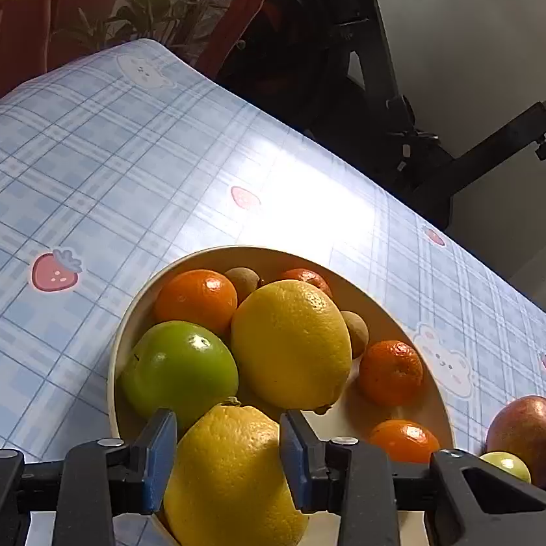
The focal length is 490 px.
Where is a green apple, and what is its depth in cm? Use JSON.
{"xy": [179, 368], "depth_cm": 18.5}
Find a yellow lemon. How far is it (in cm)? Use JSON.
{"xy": [226, 500], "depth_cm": 14.3}
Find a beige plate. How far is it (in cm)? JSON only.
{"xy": [352, 415], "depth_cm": 26.1}
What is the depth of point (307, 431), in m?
0.128
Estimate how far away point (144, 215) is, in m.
0.290
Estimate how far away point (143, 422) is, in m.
0.194
